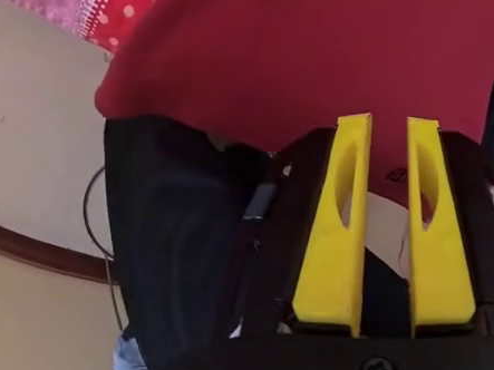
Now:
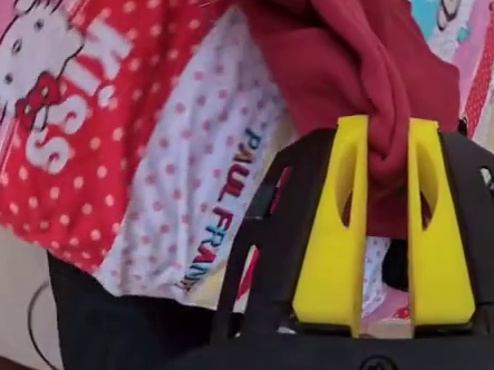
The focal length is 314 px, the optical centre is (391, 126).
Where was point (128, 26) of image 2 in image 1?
out of view
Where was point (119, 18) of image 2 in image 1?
out of view
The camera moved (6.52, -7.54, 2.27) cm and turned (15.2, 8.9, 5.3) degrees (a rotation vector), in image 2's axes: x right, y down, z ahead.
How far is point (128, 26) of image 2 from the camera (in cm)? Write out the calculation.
In image 1: out of view, so can't triangulate
Depth by eye ≈ 17.5 cm
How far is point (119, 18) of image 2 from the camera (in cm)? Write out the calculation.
In image 1: out of view, so can't triangulate
Depth by eye ≈ 16.9 cm
